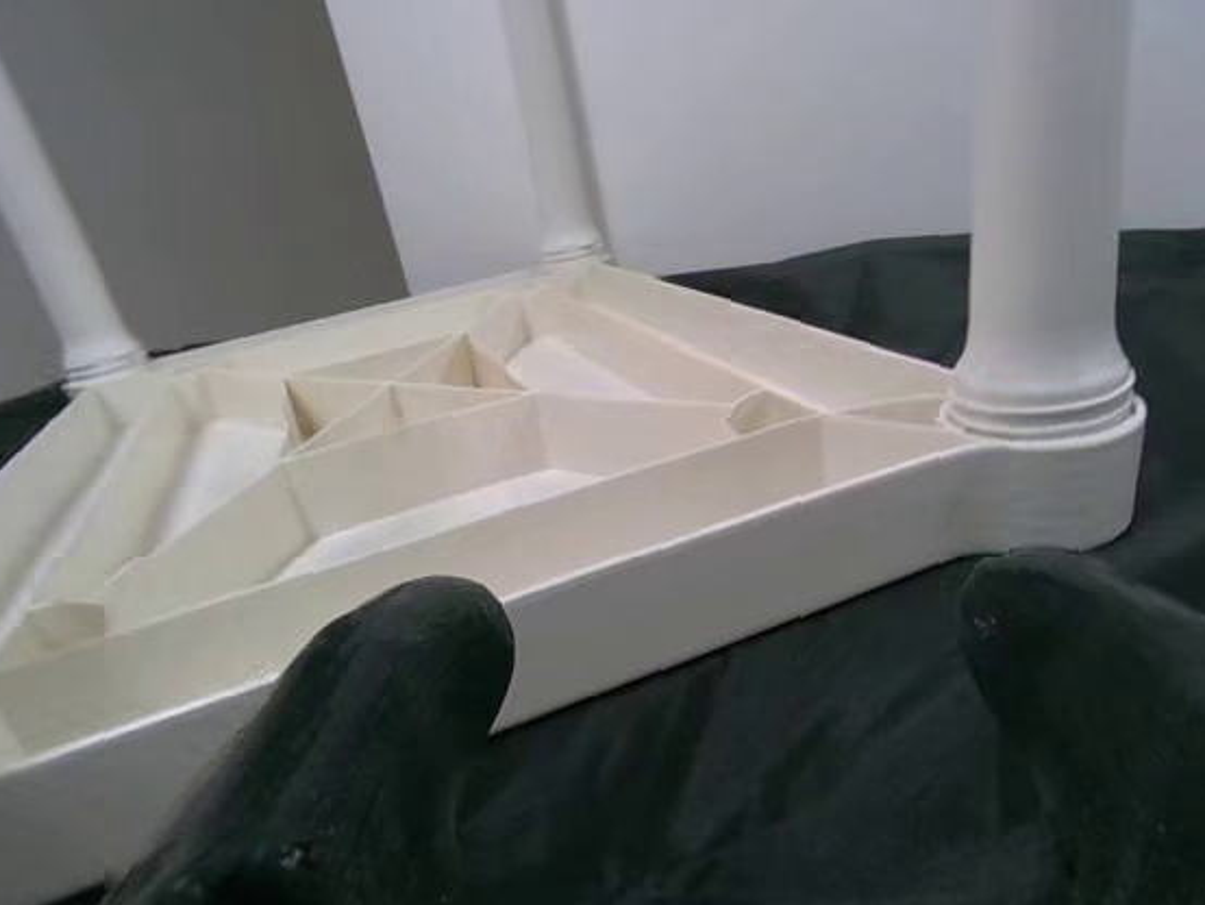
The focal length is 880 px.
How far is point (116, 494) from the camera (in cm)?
35.4
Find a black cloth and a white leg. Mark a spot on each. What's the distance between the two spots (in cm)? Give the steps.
Black cloth: pixel (784, 838), depth ≈ 16.3 cm
White leg: pixel (553, 172), depth ≈ 65.4 cm
Difference across the image ≈ 32.6 cm
Depth difference = 65.4 - 16.3 = 49.1 cm
Total distance = sqrt(difference across the image^2 + depth difference^2) = sqrt(32.6^2 + 49.1^2) = 58.9 cm
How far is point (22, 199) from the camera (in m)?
0.443
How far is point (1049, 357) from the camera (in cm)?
22.8
